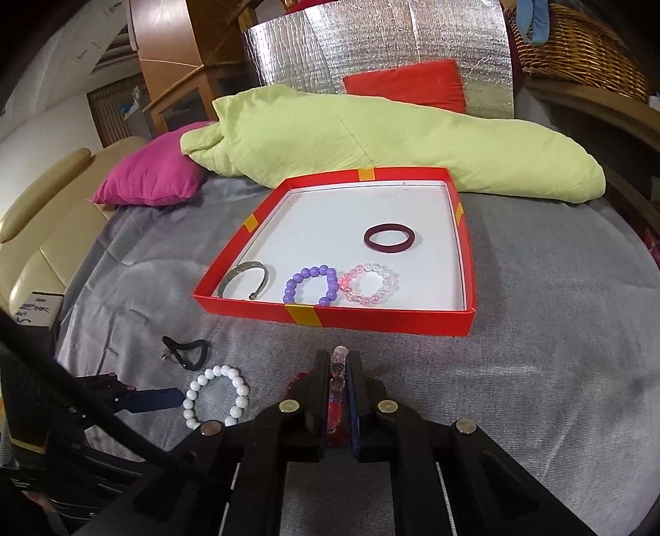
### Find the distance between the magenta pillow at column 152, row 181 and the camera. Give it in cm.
That's 48.9 cm.

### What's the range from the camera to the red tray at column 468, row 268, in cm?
Somewhere near 18.7 cm.

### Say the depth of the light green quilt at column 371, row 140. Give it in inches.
13.6 in, roughly.

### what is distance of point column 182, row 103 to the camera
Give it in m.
Maybe 0.700 m.

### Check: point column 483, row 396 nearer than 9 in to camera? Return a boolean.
True

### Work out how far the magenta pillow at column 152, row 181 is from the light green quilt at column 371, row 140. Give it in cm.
That's roughly 55.2 cm.

